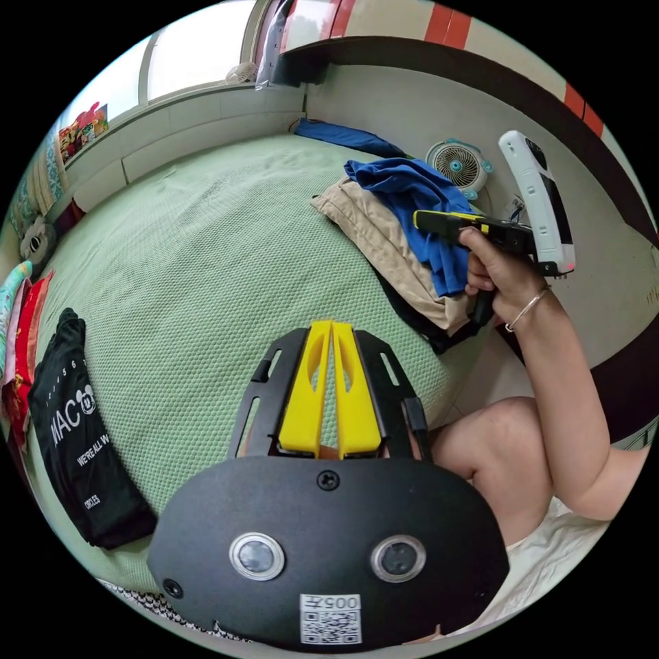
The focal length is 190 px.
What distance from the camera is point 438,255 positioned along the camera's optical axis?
28.6 centimetres

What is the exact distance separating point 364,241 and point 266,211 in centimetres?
29.3

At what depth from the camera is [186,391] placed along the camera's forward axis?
0.256 metres

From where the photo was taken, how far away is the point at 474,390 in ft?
3.422

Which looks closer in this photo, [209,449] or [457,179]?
[209,449]

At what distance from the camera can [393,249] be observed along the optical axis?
0.343 metres

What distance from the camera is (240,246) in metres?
0.384

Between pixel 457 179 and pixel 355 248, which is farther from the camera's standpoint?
pixel 457 179

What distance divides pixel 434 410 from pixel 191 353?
446mm

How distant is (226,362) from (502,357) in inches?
68.72

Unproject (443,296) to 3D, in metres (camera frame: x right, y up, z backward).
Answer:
(0.185, 0.064, -0.291)

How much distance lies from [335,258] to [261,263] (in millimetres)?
156

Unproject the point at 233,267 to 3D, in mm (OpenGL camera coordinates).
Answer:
(-207, 142, -361)

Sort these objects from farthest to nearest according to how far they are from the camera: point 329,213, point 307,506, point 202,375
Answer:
point 329,213, point 202,375, point 307,506

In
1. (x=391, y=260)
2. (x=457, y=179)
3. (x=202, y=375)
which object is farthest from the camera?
(x=457, y=179)

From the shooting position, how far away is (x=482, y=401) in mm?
1020

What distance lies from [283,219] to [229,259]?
0.584 ft

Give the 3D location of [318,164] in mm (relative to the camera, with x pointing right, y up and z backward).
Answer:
(-56, 690, -603)

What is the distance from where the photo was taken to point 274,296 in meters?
0.345

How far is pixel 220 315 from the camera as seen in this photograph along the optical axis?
315 mm

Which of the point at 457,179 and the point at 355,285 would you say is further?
the point at 457,179

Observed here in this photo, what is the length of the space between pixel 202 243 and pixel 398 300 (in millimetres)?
470

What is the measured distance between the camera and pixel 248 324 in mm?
318
